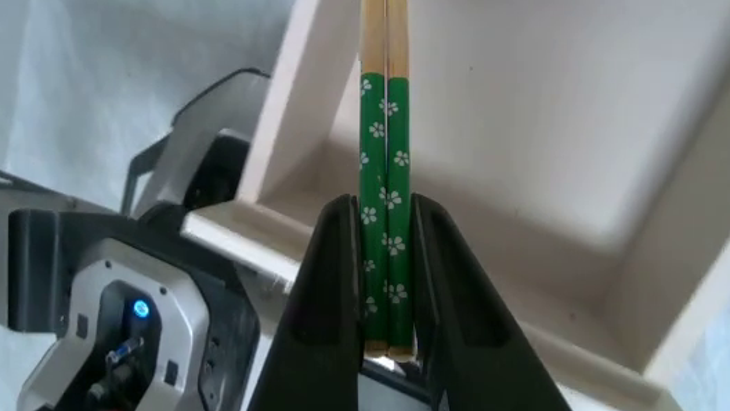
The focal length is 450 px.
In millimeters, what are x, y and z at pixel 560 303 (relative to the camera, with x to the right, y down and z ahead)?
(186, 94, 432)

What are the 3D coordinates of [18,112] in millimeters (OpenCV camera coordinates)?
(-881, -236, 1115)

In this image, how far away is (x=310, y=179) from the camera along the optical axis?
19.00 inches

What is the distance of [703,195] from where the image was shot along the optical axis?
35.6 cm

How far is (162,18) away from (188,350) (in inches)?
33.23

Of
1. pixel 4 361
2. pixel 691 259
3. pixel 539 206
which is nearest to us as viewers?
pixel 691 259

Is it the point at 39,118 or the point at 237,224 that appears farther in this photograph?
the point at 39,118

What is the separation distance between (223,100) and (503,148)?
1.410 ft

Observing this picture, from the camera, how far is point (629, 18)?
42.4 cm

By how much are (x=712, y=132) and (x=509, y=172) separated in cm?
16.4

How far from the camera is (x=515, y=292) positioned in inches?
16.92

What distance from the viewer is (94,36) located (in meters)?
1.011

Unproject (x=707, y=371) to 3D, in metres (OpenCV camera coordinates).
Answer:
(0.590, 0.287, 0.785)

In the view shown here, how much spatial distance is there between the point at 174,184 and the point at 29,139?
731 millimetres

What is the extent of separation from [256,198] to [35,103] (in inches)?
41.86

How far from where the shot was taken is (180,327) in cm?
35.2

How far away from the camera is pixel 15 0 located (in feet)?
3.243

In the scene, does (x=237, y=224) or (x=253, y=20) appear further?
(x=253, y=20)

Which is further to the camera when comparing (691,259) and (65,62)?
(65,62)

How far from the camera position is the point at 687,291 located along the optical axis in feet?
1.038

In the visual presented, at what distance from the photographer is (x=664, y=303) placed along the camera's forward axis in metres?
0.336

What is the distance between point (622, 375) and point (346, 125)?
33.5 cm

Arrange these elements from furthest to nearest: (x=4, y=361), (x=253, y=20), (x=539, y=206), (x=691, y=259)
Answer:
(x=4, y=361) > (x=253, y=20) > (x=539, y=206) > (x=691, y=259)
